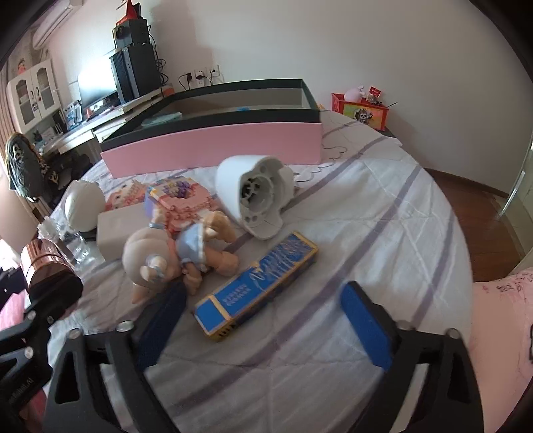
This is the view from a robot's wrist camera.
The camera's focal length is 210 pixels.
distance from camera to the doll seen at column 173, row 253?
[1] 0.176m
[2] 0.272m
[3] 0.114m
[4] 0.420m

[3] 0.114m

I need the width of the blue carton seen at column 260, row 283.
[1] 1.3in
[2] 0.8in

[2] 0.8in

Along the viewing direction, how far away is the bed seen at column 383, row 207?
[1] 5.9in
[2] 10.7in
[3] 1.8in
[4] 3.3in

[1] 5.9in

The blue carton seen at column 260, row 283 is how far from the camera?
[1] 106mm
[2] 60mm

[1] 106mm

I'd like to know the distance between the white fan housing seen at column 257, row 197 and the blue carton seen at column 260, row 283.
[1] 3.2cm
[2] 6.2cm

[2] 6.2cm

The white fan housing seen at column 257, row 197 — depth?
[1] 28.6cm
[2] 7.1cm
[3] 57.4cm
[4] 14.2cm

[4] 14.2cm

